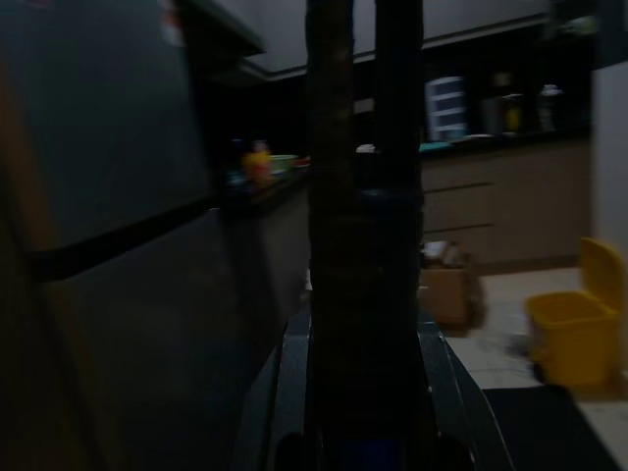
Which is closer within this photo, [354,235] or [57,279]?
[354,235]

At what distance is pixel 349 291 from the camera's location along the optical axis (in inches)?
2.73

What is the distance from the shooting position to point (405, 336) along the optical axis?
0.072 metres

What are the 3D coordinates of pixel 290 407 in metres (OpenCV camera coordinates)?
(-0.005, 0.029, 0.067)

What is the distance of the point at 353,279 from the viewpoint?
69 mm

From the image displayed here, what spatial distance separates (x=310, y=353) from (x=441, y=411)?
2.5 cm

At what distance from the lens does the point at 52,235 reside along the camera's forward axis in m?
0.529

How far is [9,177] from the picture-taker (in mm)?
491

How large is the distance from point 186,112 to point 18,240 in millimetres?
509

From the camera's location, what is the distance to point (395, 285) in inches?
2.73

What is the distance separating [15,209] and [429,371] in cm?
59.9

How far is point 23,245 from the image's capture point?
1.706 ft

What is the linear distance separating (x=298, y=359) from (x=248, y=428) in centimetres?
1.5

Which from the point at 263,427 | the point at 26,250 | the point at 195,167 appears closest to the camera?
the point at 263,427

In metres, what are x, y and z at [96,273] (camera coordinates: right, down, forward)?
(-0.328, 0.057, 0.587)

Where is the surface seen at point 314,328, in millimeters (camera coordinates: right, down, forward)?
(-1, 17, 73)

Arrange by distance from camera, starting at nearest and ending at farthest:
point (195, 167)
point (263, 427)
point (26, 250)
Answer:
point (263, 427) < point (26, 250) < point (195, 167)

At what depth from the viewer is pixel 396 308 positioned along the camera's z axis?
0.070 m

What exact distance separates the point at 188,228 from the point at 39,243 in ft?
1.171

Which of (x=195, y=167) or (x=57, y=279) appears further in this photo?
(x=195, y=167)

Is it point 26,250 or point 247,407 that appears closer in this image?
point 247,407

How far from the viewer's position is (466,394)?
0.068m
